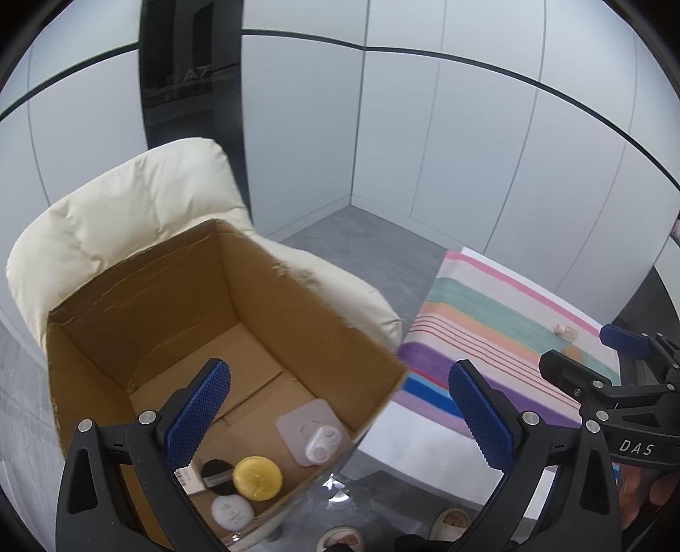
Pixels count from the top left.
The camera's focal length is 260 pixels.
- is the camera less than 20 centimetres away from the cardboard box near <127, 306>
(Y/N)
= N.
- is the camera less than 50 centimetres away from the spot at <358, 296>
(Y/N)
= Y.
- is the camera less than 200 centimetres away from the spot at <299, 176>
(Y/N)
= Y.
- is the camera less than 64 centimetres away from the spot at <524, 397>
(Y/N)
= Y.
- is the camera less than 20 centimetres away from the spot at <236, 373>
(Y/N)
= N.
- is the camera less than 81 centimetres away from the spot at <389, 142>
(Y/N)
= N.
